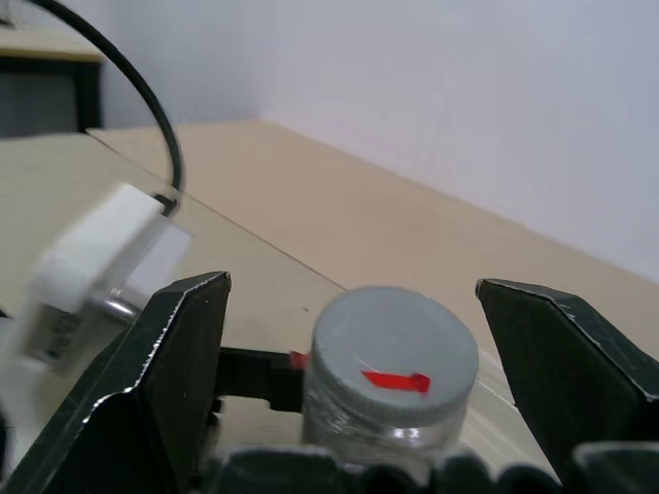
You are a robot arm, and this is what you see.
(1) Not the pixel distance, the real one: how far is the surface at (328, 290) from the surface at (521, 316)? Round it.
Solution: 31 cm
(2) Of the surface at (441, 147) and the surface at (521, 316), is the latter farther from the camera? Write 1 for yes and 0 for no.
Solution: 0
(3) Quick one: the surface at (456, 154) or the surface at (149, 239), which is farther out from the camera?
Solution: The surface at (456, 154)
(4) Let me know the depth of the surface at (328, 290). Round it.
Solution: 39 cm
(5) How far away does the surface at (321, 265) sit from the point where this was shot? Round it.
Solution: 43 cm
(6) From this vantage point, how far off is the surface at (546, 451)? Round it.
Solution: 8 cm
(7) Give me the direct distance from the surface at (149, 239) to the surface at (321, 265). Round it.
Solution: 31 cm
